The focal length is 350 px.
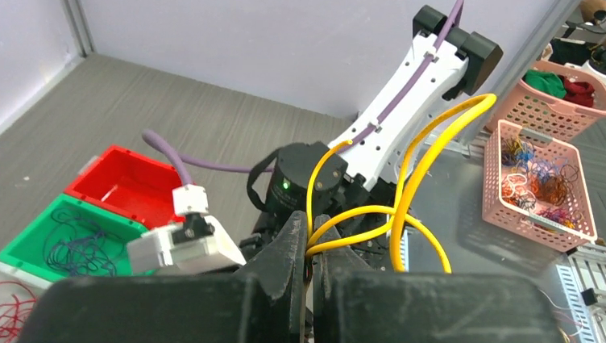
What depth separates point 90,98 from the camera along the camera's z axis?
31.51 inches

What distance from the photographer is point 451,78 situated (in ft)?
1.219

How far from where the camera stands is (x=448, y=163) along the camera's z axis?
0.872 meters

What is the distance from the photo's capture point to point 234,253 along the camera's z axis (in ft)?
0.887

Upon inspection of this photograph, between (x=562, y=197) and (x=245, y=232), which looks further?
(x=562, y=197)

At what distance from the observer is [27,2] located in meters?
0.723

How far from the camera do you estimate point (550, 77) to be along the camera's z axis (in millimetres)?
952

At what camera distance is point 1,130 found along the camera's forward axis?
0.705 metres

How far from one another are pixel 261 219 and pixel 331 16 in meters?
0.570

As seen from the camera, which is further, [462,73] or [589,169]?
[589,169]

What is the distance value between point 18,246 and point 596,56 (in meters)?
1.646

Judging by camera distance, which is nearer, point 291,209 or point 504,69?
point 291,209

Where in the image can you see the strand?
(417,178)

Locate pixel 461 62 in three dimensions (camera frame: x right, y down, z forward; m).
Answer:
(0.168, -0.115, 0.363)

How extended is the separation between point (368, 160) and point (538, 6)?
0.576 metres

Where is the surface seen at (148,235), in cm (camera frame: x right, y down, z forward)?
(-10.4, 4.3, 23.7)

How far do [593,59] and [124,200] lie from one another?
4.930 feet

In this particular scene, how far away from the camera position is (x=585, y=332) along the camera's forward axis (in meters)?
0.638
